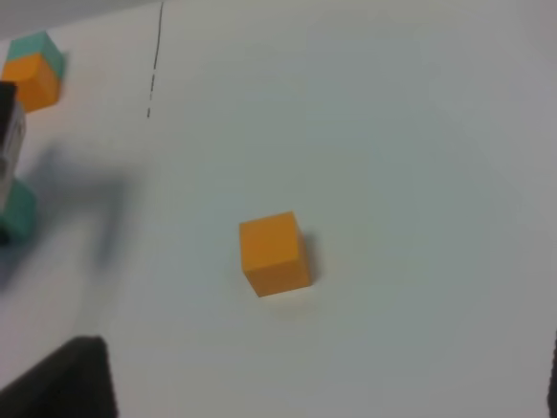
Side of the teal cube at (17, 220) the gripper is on (as seen in the image): right
Compared with the jaws, the orange cube at (273, 253) is further to the left in the image.
